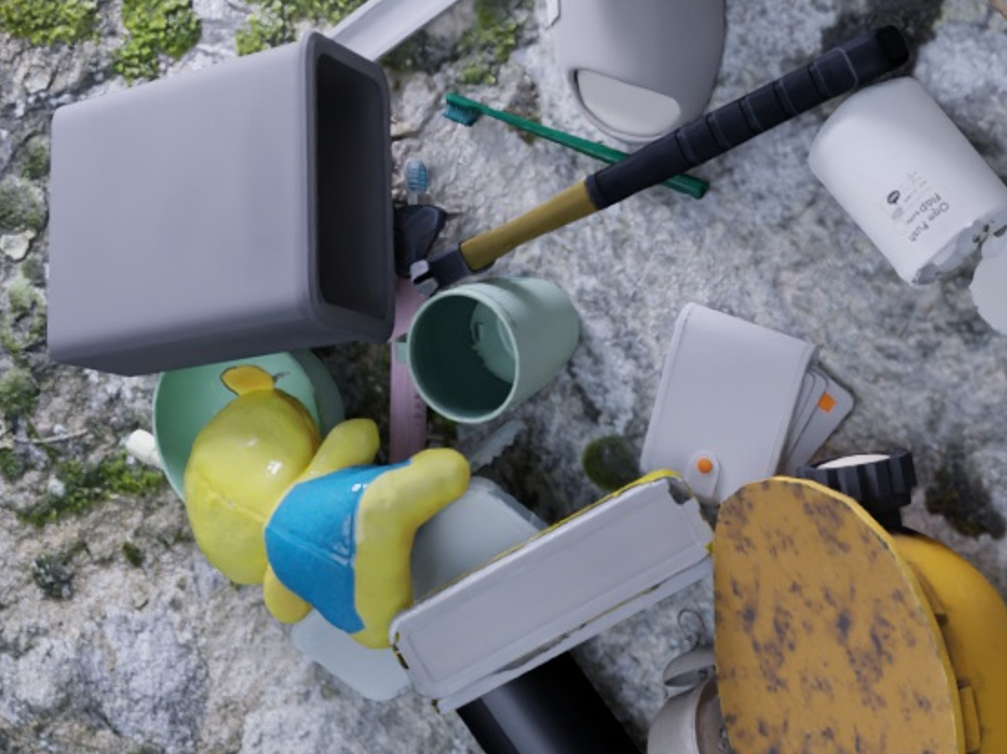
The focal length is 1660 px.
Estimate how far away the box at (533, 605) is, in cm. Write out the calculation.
Opposite edges: (406, 671), (702, 512)
Actual size: about 20.9 cm
Size in pixels = sqrt((702 - 406)^2 + (671 - 512)^2) = 336 px
Distance from the camera = focal length * actual size / size in pixels = 1660 * 20.9 / 336 = 103.3 cm
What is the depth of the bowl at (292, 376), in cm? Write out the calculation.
Opposite edges: (155, 441), (327, 369)
Actual size: about 13.4 cm
Size in pixels = sqrt((327 - 155)^2 + (441 - 369)^2) = 186 px
Distance from the camera = focal length * actual size / size in pixels = 1660 * 13.4 / 186 = 119.6 cm
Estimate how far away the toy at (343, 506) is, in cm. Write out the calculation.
Opposite edges: (186, 459), (412, 554)
Actual size: about 15.9 cm
Size in pixels = sqrt((412 - 186)^2 + (554 - 459)^2) = 245 px
Distance from the camera = focal length * actual size / size in pixels = 1660 * 15.9 / 245 = 107.7 cm
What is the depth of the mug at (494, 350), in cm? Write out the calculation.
Opposite edges: (406, 347), (577, 347)
Actual size: about 11.0 cm
Size in pixels = 577 - 406 = 171 px
Distance from the camera = focal length * actual size / size in pixels = 1660 * 11.0 / 171 = 106.8 cm
